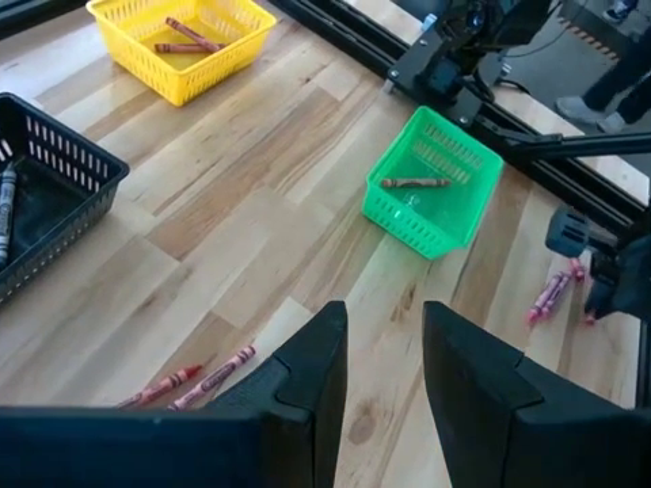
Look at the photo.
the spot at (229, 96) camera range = 48.6 cm
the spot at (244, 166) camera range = 44.3 cm
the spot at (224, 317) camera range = 35.9 cm
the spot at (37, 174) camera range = 37.1 cm
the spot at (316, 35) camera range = 59.2 cm
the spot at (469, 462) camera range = 7.3 cm
